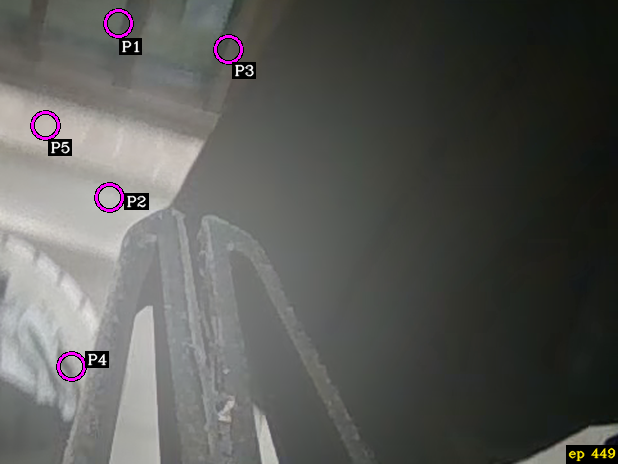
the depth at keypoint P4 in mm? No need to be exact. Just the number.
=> 890
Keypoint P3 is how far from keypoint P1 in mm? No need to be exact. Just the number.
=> 148
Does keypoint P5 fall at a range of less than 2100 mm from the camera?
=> Yes
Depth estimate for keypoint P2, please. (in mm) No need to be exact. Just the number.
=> 1161
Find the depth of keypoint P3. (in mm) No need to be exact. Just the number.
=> 1096
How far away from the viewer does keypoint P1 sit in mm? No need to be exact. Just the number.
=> 1081
